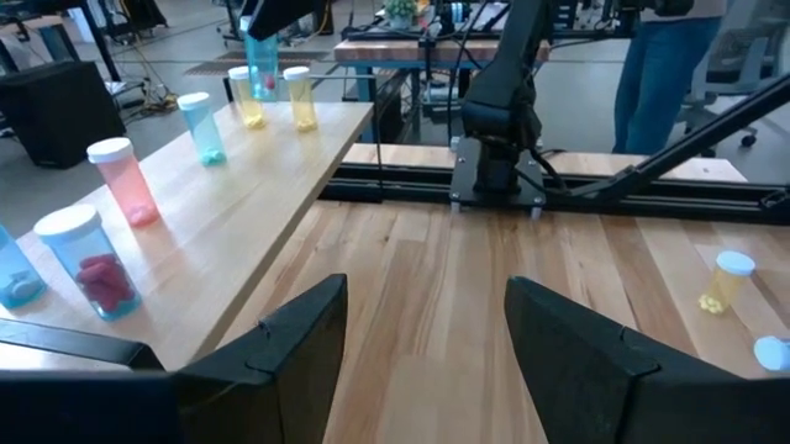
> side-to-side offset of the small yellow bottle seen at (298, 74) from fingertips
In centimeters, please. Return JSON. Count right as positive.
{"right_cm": -11.6}
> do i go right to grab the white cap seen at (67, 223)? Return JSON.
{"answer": false}
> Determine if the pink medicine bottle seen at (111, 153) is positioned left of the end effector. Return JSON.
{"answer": true}
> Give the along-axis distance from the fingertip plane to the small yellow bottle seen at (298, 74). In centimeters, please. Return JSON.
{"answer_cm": 35.1}
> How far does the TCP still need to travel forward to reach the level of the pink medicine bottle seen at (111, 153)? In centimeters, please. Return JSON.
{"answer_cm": 16.6}
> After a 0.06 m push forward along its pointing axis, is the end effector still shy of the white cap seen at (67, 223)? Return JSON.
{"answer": true}
